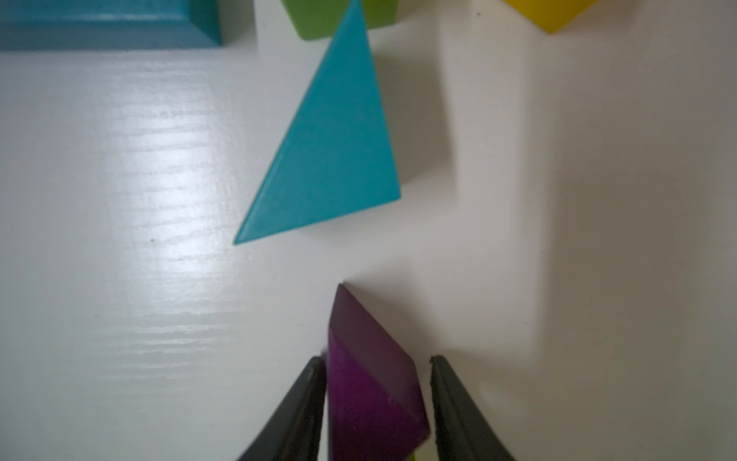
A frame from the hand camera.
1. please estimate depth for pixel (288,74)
Looks like 3.2 in.
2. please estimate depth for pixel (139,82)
Looks like 3.1 in.
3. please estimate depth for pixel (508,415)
Looks like 4.3 in.
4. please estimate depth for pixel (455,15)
Looks like 3.1 in.
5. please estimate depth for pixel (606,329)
Looks like 4.1 in.
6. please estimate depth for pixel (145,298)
Looks like 3.6 in.
